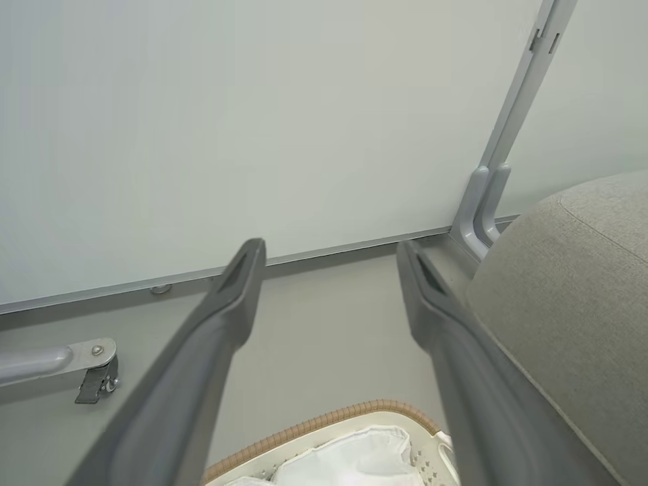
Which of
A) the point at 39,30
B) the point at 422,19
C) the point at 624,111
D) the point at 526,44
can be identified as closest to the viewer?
the point at 39,30

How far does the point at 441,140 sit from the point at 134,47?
1.657ft

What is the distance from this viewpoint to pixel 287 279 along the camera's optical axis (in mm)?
702

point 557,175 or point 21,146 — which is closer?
point 21,146

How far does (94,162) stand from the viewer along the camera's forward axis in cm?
41.4

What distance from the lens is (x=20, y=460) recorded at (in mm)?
406

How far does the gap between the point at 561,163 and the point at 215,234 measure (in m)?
0.824

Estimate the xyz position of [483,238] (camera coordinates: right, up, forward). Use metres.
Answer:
(0.383, 0.011, 0.788)

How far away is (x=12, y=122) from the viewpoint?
354mm

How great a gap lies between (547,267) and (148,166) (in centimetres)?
53.8

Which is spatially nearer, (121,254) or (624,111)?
(121,254)

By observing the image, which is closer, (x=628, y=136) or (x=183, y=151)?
(x=183, y=151)

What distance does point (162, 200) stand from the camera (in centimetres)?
48.2

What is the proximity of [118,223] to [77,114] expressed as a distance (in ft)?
0.528

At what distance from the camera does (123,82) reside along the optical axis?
0.372m

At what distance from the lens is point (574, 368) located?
1.285ft

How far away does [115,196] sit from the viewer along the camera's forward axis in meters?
0.453

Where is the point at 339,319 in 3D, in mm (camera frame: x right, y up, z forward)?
(30, -146, 638)

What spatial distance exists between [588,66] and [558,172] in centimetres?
26.2

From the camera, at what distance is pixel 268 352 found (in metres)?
0.569

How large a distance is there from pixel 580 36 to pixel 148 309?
0.945m

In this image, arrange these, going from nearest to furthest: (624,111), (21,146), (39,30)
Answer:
(39,30) → (21,146) → (624,111)

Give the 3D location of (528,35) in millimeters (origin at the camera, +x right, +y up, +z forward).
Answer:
(350, 355, 540)
